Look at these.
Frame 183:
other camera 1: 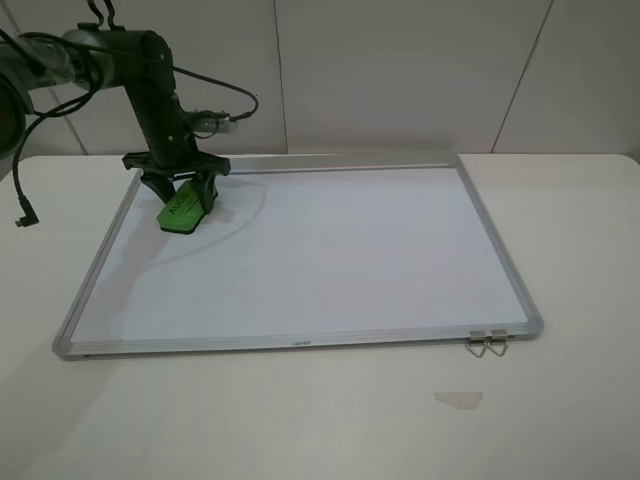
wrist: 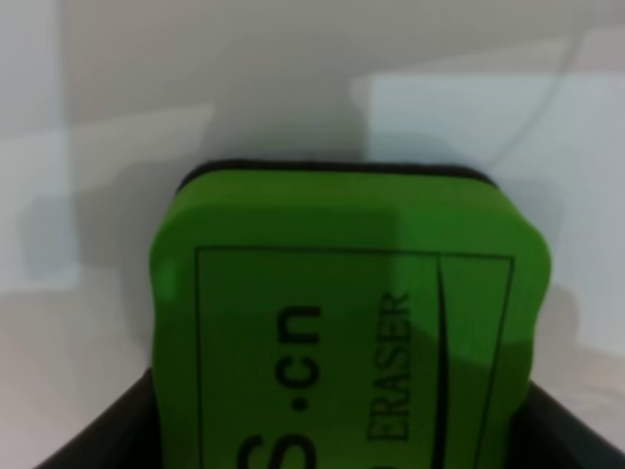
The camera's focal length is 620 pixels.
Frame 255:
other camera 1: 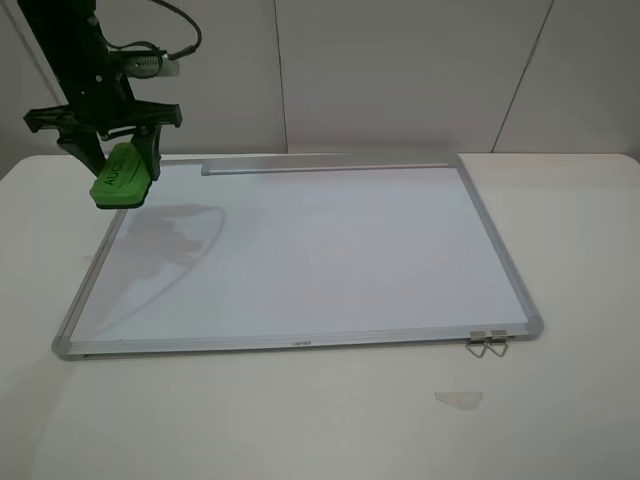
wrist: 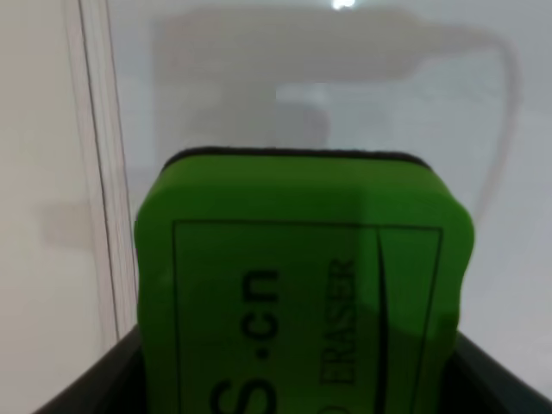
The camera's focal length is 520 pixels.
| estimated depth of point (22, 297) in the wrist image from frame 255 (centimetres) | 26.0 |
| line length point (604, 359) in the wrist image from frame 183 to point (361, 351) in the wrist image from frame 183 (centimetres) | 5.8 |
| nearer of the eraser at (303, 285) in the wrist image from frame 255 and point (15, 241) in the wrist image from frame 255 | eraser at (303, 285) in the wrist image from frame 255 |
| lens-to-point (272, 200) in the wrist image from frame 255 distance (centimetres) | 8.2 |
